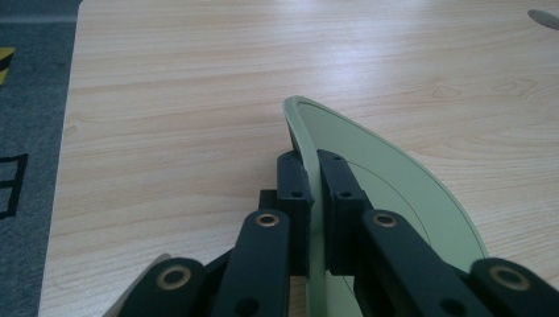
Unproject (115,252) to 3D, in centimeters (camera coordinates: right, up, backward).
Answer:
(-8.5, -4.8, -14.6)

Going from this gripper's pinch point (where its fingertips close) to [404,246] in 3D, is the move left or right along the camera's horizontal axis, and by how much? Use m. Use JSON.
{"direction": "right", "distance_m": 0.018}

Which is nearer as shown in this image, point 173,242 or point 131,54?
point 173,242

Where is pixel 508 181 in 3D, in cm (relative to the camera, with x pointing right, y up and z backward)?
(16.8, -1.7, -20.8)

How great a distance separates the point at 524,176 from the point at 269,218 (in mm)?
232

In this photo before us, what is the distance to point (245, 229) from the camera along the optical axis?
6.8cm

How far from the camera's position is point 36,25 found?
1168 millimetres

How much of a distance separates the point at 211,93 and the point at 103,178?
0.314 feet

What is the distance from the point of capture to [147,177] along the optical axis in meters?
0.172

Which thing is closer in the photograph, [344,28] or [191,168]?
[191,168]

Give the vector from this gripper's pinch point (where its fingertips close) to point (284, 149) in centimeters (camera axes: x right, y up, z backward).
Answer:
(-0.7, 1.4, -8.4)

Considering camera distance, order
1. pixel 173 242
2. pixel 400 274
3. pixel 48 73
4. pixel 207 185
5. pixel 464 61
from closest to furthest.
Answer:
pixel 400 274, pixel 173 242, pixel 207 185, pixel 464 61, pixel 48 73

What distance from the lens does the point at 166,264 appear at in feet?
0.198

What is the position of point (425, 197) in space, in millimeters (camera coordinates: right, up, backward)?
(88, -23, -172)

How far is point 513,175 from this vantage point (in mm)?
212

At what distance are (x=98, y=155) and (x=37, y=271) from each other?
756 mm

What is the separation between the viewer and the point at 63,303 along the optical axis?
131mm

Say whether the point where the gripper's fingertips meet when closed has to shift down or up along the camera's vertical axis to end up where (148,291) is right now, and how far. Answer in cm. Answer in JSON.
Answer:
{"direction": "down", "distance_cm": 1.8}

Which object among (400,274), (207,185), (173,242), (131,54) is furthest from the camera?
(131,54)

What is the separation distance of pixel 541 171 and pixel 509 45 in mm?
186

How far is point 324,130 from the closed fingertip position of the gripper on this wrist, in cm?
6.8

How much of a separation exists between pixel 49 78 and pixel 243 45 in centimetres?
111.9

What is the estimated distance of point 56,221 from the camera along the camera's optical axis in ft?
0.496

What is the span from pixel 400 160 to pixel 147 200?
154 mm

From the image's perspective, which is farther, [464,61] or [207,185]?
[464,61]

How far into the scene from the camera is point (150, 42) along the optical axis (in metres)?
0.243

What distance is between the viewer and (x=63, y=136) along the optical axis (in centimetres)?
18.1
